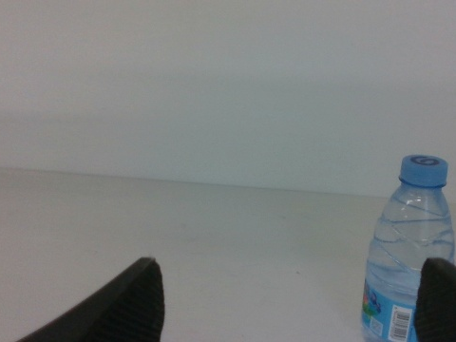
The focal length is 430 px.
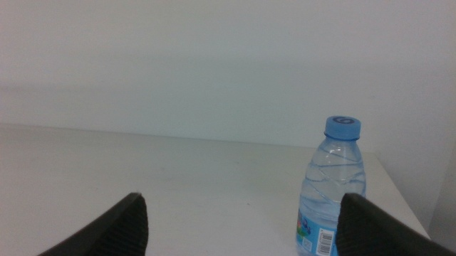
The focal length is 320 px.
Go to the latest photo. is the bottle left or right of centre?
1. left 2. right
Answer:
2.
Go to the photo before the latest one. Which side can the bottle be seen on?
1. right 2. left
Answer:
1.
